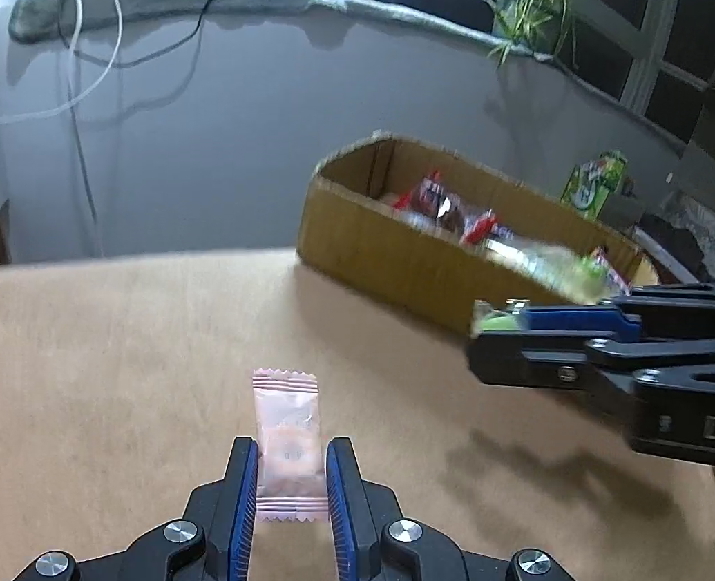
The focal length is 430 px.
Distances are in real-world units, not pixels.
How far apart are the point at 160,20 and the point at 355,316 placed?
1.657 ft

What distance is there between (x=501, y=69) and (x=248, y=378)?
0.72 meters

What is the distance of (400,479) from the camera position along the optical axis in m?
0.17

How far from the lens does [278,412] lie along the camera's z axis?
12.1cm

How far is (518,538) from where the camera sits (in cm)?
16.2

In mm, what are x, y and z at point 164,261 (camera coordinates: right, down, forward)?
(-121, -21, 249)

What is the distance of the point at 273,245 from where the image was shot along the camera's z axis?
2.445 feet

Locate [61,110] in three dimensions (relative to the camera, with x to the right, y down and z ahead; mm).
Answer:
(-409, -280, 466)

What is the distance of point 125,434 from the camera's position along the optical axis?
0.504 ft

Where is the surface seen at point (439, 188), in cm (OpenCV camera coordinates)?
(6.8, -8.2, 33.4)

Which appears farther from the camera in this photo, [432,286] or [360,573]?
[432,286]

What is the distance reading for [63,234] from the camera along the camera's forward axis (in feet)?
1.90

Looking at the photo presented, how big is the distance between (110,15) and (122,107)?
0.477 ft

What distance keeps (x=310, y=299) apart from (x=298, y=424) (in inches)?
5.47

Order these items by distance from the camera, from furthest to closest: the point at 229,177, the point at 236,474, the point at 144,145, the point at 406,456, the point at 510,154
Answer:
the point at 510,154 → the point at 229,177 → the point at 144,145 → the point at 406,456 → the point at 236,474

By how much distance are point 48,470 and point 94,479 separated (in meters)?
0.02

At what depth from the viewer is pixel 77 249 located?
606 mm

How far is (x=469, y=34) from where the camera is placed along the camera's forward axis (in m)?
0.61

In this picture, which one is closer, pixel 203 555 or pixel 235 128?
pixel 203 555

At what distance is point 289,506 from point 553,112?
886 millimetres

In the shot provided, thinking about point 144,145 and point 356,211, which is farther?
point 144,145

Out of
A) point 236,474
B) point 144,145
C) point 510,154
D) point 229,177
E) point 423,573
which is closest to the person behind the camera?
point 423,573

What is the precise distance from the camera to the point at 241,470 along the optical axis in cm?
9.2
